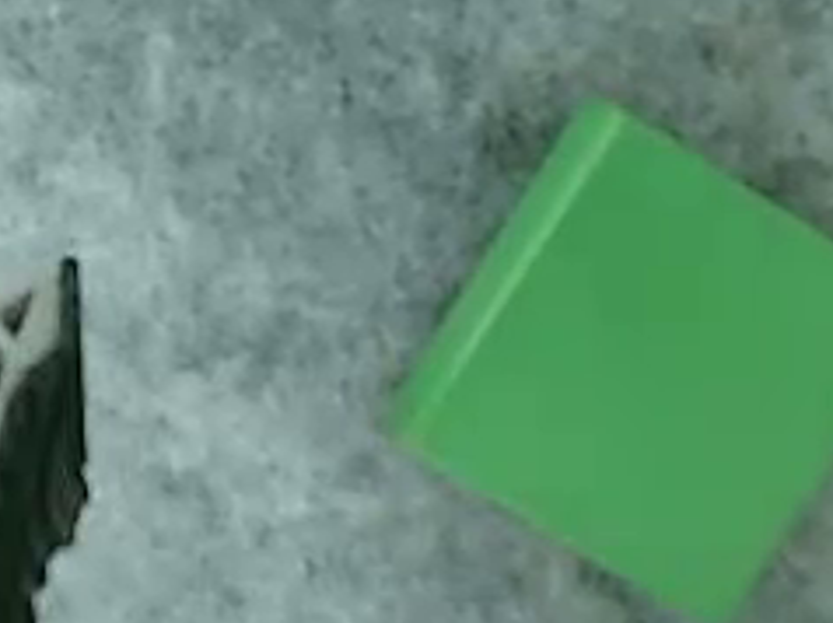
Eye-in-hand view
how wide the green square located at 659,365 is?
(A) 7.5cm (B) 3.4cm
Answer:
B
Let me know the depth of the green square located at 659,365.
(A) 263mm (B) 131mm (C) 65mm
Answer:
B
